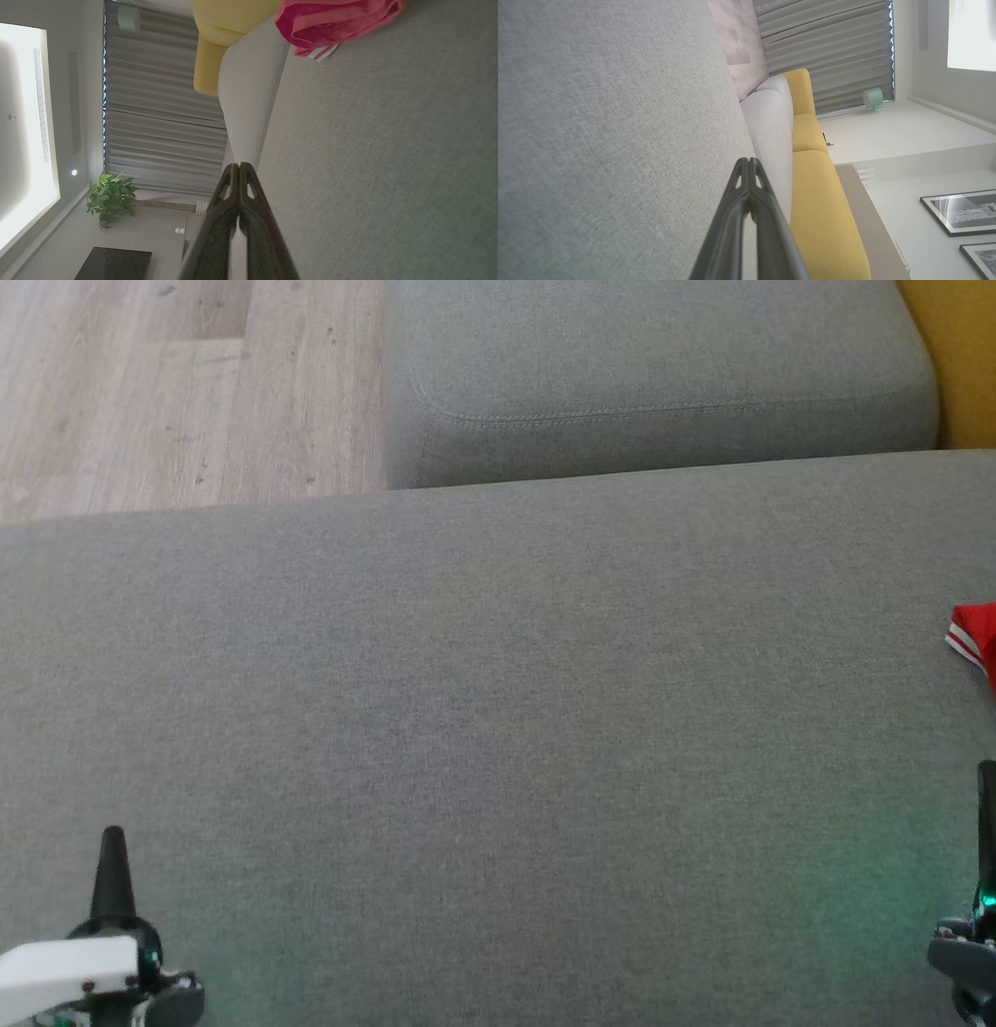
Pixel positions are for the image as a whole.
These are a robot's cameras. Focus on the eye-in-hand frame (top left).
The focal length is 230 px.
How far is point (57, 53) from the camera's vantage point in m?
2.627

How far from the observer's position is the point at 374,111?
0.548 feet

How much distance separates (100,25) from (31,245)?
298.6 centimetres

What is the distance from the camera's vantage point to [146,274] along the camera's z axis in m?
2.391

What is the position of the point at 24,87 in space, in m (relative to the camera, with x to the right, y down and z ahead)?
(-2.539, -0.603, 2.368)

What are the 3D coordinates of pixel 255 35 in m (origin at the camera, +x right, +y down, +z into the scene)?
(0.023, -0.371, 0.822)

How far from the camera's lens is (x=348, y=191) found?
176mm

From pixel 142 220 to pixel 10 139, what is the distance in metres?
1.888

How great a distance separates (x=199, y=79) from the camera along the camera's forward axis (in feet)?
9.018

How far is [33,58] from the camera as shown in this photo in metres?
2.433

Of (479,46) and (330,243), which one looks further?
(330,243)

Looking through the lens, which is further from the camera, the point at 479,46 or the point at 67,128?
the point at 67,128

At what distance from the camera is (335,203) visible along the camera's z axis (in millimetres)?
188

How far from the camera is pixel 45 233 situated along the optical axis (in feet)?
8.577

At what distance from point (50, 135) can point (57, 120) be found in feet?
0.751

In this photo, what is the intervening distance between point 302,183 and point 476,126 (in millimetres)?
151

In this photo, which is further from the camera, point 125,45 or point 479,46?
point 125,45

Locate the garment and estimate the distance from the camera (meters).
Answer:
(337,5), 0.158 meters
